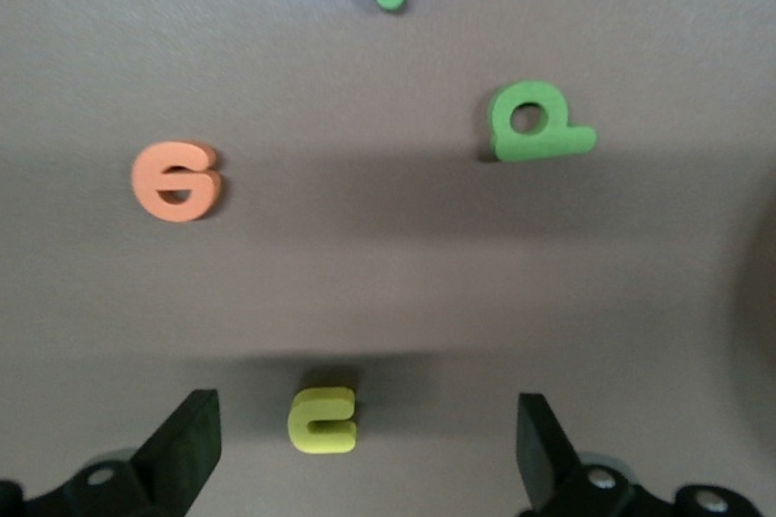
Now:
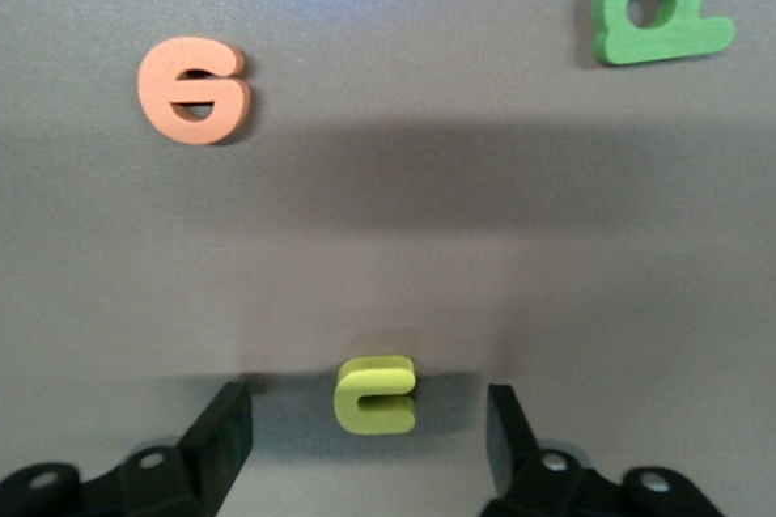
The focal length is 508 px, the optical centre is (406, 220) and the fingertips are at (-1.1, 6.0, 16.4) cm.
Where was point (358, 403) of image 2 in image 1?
[308, 426]
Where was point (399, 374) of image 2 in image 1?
[341, 404]
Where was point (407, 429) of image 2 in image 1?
[350, 449]
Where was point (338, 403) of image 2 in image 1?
[291, 425]
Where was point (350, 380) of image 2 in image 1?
[301, 407]
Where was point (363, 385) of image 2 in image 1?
[312, 412]
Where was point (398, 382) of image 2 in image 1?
[341, 410]
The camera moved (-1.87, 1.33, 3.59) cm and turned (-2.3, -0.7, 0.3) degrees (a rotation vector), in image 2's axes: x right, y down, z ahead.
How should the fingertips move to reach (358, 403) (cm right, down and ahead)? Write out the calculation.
In image 1: (308, 426)
Lens distortion: small
Without the rotation = (308, 426) rotated by (2.3, 0.7, -0.3) degrees = (317, 403)
Parallax in x = 317 - 358 = -41 px
Pixels from centre = 317 - 406 = -89 px
Depth = (focal length * move right - pixels from centre * move ahead) / parallax = (508 * (-1.87) - (-89) * 3.59) / (-41) = (-949.96 - (-319.51)) / (-41) = -630.45 / (-41) = 15.4 cm
Right of the camera = (x - centre x) * depth / focal length = (358 - 406) * 15.4 / 508 = -1.5 cm
Down from the camera = (y - centre y) * depth / focal length = (403 - 220) * 15.4 / 508 = 5.5 cm
Offset = (right, down, depth) - fingertips = (-1.5, 5.5, 15.4) - (-1.1, 6.0, 16.4) = (-0.4, -0.5, -1.0) cm
Between the fingers? yes
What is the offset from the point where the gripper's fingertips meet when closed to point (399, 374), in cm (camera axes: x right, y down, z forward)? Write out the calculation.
In image 1: (341, 404)
Lens distortion: small
Without the rotation = (341, 404) rotated by (2.3, 0.7, -0.3) degrees = (349, 381)
Parallax in x = 349 - 399 = -50 px
Pixels from centre = 349 - 406 = -57 px
Depth = (focal length * move right - pixels from centre * move ahead) / parallax = (508 * (-1.87) - (-57) * 3.59) / (-50) = (-949.96 - (-204.63)) / (-50) = -745.33 / (-50) = 14.9 cm
Right of the camera = (x - centre x) * depth / focal length = (399 - 406) * 14.9 / 508 = -0.2 cm
Down from the camera = (y - centre y) * depth / focal length = (374 - 220) * 14.9 / 508 = 4.5 cm
Offset = (right, down, depth) - fingertips = (-0.2, 4.5, 14.9) - (-1.1, 6.0, 16.4) = (0.9, -1.5, -1.5) cm
Between the fingers? maybe
